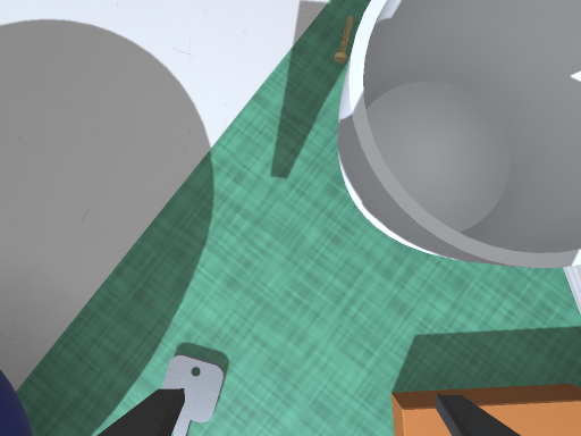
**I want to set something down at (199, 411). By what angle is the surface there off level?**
0 deg

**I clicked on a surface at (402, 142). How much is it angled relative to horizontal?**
0 deg

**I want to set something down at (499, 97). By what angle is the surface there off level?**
78 deg

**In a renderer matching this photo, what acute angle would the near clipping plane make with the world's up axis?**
85 deg

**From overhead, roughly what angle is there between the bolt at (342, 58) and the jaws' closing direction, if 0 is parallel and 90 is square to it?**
77 deg

